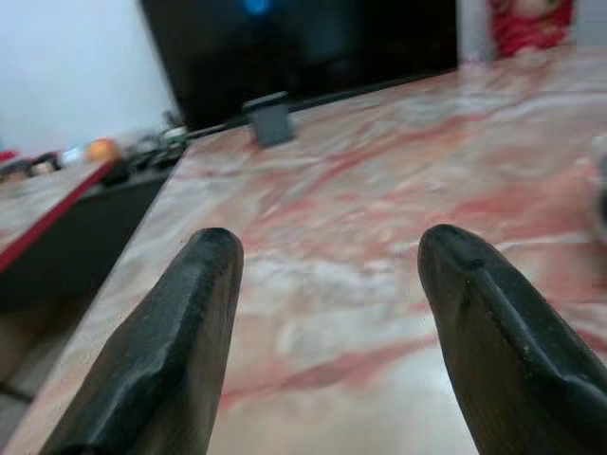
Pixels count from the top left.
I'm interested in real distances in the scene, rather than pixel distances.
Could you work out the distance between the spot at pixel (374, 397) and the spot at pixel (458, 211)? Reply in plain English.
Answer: Somewhere around 19.2cm.
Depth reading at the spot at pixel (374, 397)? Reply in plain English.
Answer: The camera is 19.0cm from the spot at pixel (374, 397).
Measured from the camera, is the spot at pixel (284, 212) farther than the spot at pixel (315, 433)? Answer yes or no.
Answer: yes
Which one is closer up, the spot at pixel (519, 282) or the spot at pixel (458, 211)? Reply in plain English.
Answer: It looks like the spot at pixel (519, 282) is nearer.
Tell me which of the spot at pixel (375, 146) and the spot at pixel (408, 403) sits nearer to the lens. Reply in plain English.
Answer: The spot at pixel (408, 403) is nearer the lens.
